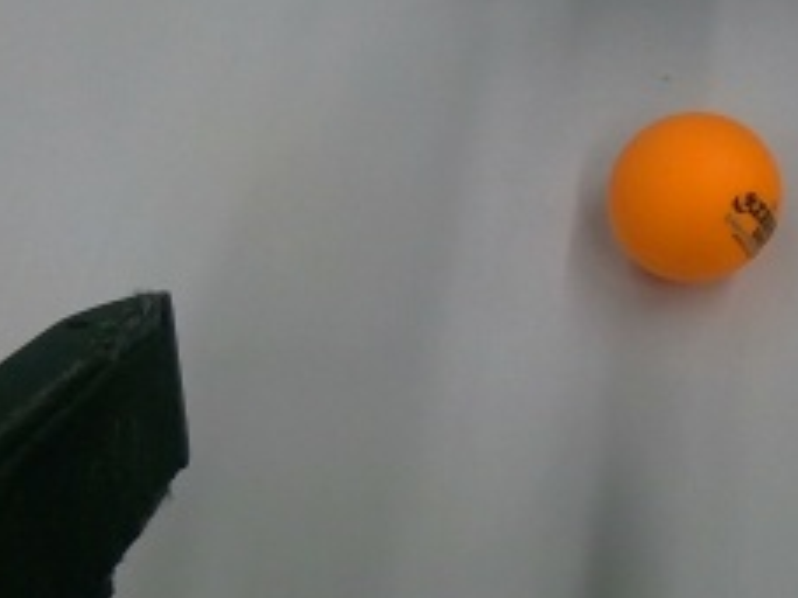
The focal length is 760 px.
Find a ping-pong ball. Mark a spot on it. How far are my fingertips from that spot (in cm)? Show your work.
Where the fingertips would meet: pixel (551, 320), depth ≈ 11.4 cm
Ping-pong ball: pixel (694, 176), depth ≈ 16.7 cm
Forward = object depth − fingertip depth = 16.7 − 11.4 = 5.3 cm
Right of the fingertips ≈ 3.6 cm
Down from the fingertips ≈ -2.8 cm
Straight-line distance = √(forward² + right² + down²) = √(5.3² + 3.6² + (-2.8)²) = 7.0 cm
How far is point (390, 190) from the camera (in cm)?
21.9
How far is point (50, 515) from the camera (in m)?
0.06
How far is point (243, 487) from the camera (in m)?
0.19
